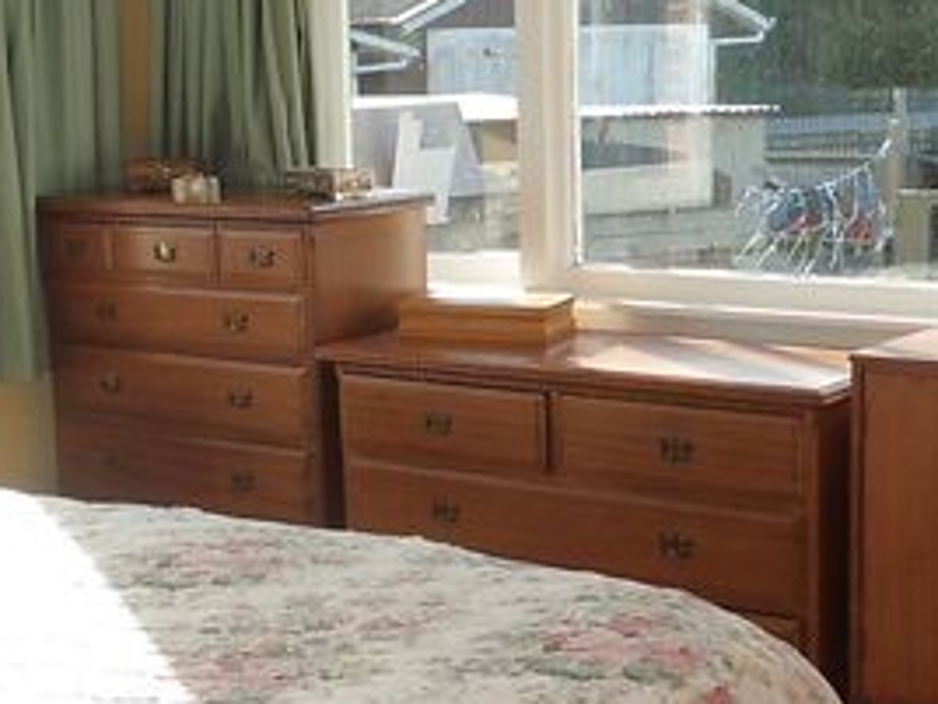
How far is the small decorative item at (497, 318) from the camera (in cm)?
449.8
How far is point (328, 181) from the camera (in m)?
4.698
